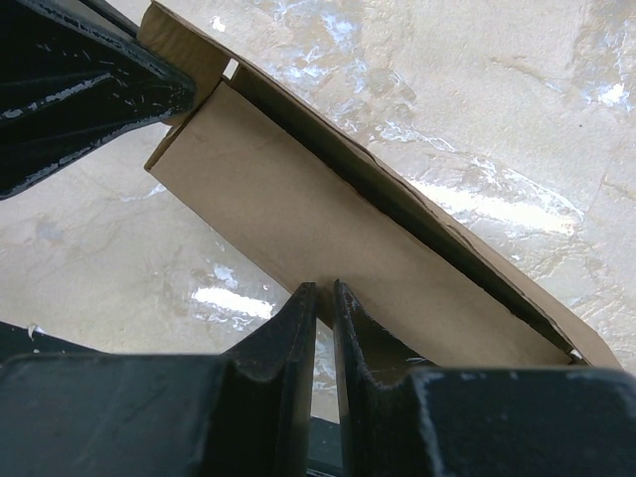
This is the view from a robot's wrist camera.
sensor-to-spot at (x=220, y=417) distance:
0.039 m.
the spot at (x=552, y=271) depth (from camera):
0.224 m.
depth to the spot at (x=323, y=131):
0.159 m.
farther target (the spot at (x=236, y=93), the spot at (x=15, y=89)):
The spot at (x=236, y=93).
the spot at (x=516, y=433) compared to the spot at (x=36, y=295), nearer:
The spot at (x=516, y=433).
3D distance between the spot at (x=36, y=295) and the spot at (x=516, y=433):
0.324 m.
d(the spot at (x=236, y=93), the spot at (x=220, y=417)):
0.147 m.
